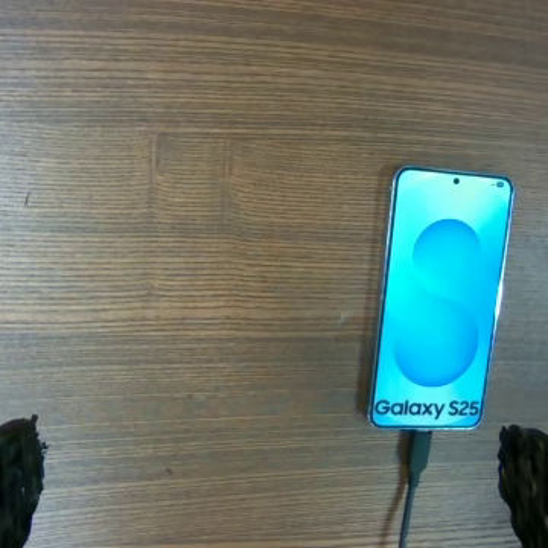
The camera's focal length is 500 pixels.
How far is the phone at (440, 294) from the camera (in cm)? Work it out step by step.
Actual size ≈ 14.4 cm
Endpoints: (426, 429), (454, 173)
Size in pixels = sqrt((454 - 426)^2 + (429 - 173)^2) = 258 px
Distance from the camera = focal length * actual size / size in pixels = 500 * 14.4 / 258 = 27.9 cm
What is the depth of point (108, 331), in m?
0.251
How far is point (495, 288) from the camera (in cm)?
27.7
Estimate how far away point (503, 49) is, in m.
0.269
